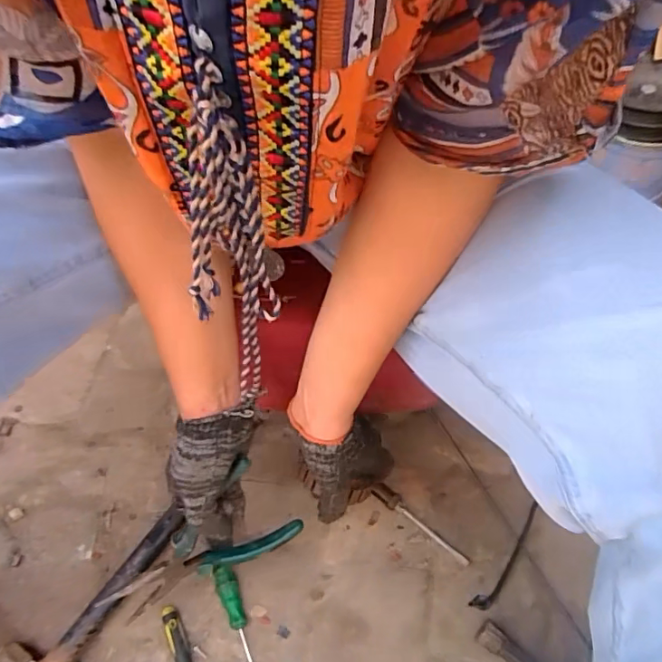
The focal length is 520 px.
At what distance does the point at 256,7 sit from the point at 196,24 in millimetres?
24

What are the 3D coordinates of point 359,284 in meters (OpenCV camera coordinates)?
(0.020, -0.031, 0.370)

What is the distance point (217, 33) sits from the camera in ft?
0.61

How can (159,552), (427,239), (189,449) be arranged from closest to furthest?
(427,239) < (189,449) < (159,552)

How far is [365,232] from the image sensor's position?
35.4 cm

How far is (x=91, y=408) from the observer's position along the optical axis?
703mm

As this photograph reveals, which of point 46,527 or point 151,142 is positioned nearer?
point 151,142

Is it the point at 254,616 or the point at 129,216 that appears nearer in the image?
the point at 129,216

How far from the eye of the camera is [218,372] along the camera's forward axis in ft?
1.42

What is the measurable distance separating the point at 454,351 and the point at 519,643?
13.18 inches

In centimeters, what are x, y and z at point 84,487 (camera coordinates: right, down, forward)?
(-29.9, 19.2, 62.5)

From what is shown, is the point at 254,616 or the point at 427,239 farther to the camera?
the point at 254,616

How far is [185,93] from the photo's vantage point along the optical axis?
0.22 m

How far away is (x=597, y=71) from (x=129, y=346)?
2.196 ft

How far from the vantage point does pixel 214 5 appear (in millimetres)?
175

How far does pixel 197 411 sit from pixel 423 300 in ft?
0.67

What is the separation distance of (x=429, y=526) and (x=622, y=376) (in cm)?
37.8

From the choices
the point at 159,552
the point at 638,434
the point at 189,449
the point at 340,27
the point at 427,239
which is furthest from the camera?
the point at 159,552

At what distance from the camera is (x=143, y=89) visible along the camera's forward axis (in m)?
0.22

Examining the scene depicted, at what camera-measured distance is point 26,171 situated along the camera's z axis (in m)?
0.36

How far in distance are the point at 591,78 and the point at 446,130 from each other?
7.2 centimetres

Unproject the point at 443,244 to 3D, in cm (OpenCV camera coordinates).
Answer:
(7.4, -5.5, 34.3)

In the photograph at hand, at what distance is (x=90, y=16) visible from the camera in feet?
0.66
